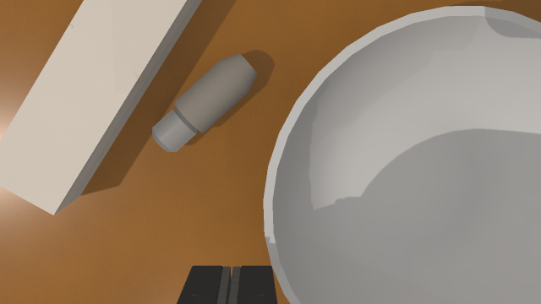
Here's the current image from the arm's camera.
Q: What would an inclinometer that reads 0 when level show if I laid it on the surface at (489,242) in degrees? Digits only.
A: 29
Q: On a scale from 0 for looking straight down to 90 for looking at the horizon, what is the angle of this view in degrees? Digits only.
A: 11
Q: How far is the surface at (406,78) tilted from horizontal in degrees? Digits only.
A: 38
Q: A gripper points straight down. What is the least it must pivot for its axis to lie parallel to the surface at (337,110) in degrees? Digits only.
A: 50
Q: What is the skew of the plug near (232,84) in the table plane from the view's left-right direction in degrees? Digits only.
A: 41
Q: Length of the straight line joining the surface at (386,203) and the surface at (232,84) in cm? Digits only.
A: 7.9
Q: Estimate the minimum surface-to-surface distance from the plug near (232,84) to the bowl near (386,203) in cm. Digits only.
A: 2.2
